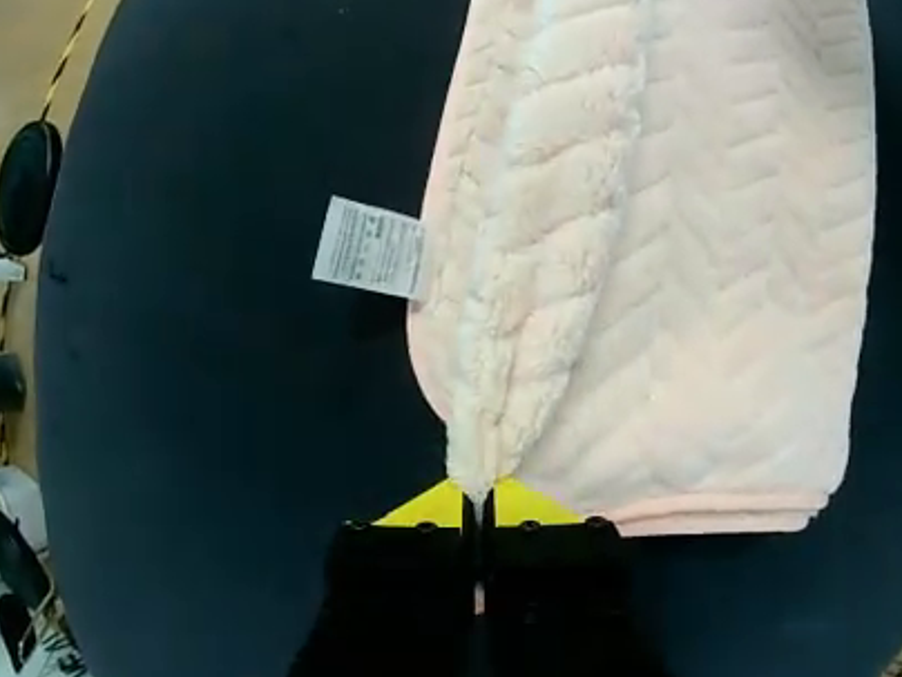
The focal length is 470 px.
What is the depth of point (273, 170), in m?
0.194
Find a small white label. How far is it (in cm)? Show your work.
Pixel: (369, 246)
Endpoints: (320, 236), (418, 261)
Size in pixels = √((418 − 320)² + (261 − 236)²) = 101 px
Physical size ≈ 3.8 cm
Depth = focal length × physical size / size in pixels = 470 × 3.8 / 101 = 17.7 cm
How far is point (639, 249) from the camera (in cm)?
14.4
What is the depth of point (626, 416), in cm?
14.3
